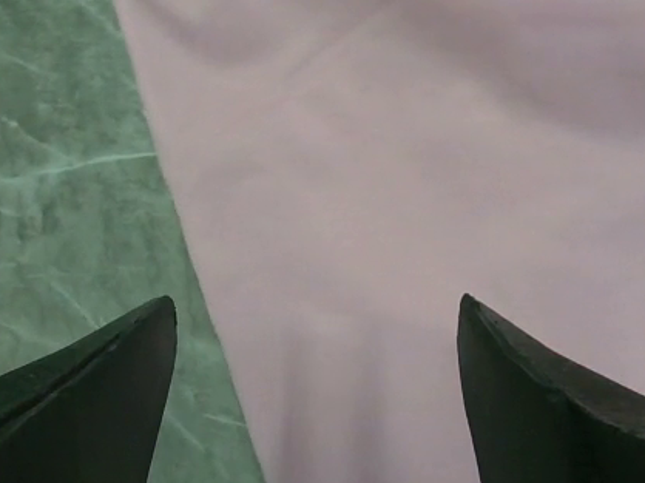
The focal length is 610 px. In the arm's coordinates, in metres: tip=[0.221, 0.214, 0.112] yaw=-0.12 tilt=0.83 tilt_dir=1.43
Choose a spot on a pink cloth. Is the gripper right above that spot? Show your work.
Pink cloth: at (523, 90)
Spot straight below the gripper: (320, 272)
Offset right in the image ≈ 0.084 m
Offset up in the image ≈ 0.075 m
Image right, in the arm's axes = (cos(yaw), sin(yaw)) = (cos(-0.12), sin(-0.12)) = (0.993, -0.120)
Image up, in the arm's axes = (-sin(yaw), cos(yaw)) = (0.120, 0.993)
Move = offset right · image right + offset up · image up = 0.084 · (0.993, -0.120) + 0.075 · (0.120, 0.993) = (0.092, 0.064) m
Goal = tip + move = (0.221, 0.214) + (0.092, 0.064) = (0.313, 0.278) m
Distance to move = √(0.092² + 0.064²) = 0.112 m
Lined up (within 0.02 m)? 0.112 ≥ 0.02, so no
